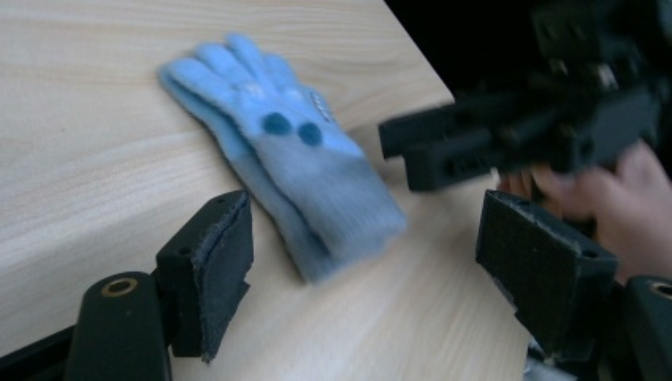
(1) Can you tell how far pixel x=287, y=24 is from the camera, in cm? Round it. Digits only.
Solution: 25
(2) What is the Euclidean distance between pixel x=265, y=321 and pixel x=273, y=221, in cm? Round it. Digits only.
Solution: 4
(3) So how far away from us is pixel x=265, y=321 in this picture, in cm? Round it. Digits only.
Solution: 13
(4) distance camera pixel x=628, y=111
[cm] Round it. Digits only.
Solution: 15
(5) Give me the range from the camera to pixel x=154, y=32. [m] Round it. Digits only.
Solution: 0.17
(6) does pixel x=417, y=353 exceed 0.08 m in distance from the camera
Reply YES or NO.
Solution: YES
